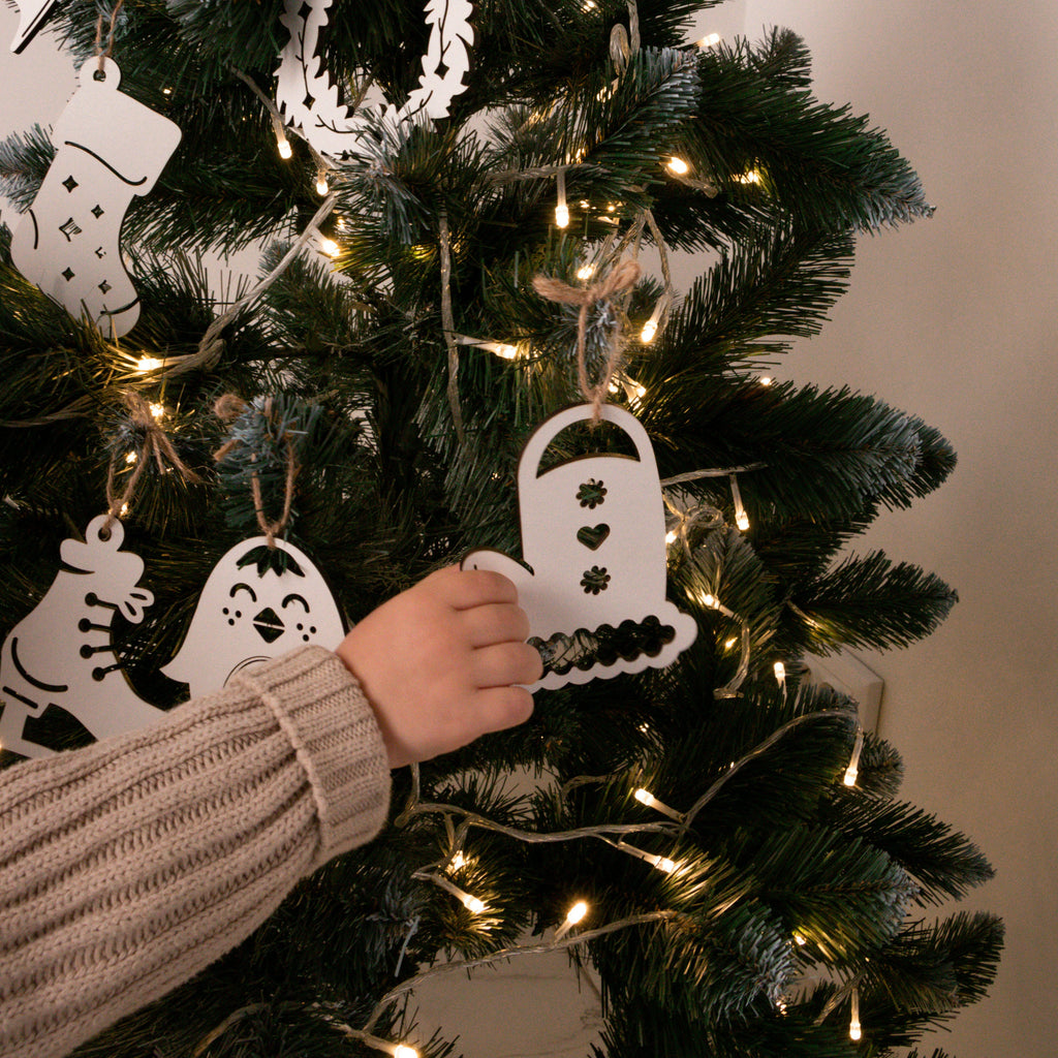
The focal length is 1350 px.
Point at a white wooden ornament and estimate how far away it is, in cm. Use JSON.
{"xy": [591, 546], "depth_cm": 52.9}
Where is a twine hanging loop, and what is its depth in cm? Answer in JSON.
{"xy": [585, 303], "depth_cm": 46.4}
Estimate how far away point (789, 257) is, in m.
0.629
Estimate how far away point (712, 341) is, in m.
0.629
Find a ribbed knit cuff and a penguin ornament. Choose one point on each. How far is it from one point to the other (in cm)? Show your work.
Ribbed knit cuff: pixel (329, 744), depth ≈ 44.5 cm
Penguin ornament: pixel (255, 615), depth ≈ 51.8 cm
Gap across the image ≈ 5.5 cm
Depth gap = 51.8 − 44.5 = 7.3 cm
Total distance = √(gap across the image² + depth gap²) = √(5.5² + 7.3²) = 9.1 cm
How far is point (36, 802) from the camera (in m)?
0.417
